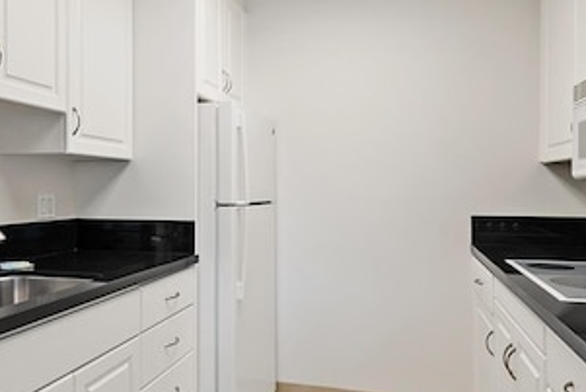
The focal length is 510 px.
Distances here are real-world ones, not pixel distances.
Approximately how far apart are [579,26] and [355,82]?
1.17m

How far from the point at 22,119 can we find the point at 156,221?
74cm

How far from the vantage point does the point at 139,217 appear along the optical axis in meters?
2.46

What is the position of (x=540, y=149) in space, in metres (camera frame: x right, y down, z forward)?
(1.31, -0.25, 2.83)

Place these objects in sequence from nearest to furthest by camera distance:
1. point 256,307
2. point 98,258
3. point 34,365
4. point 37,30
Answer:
1. point 34,365
2. point 37,30
3. point 98,258
4. point 256,307

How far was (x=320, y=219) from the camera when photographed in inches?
122

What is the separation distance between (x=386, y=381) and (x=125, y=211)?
69.6 inches

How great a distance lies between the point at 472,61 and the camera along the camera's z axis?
294 cm

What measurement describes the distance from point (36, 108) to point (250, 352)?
5.04ft

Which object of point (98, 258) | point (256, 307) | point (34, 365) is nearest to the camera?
point (34, 365)

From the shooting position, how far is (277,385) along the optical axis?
10.3 ft

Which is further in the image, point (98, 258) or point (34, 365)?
point (98, 258)

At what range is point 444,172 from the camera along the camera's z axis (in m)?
2.96

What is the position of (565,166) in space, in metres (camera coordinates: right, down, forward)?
(1.44, -0.16, 2.85)

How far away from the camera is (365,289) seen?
305cm

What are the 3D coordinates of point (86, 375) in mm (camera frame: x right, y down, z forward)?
(-635, 548, 1539)

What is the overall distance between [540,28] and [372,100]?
3.10 ft

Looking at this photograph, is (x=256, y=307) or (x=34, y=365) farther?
(x=256, y=307)

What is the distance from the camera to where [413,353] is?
300 cm

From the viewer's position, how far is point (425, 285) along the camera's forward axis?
2.99 m

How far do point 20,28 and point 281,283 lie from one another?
2.01m

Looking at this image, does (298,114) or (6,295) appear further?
(298,114)

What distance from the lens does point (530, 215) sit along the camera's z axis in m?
2.86
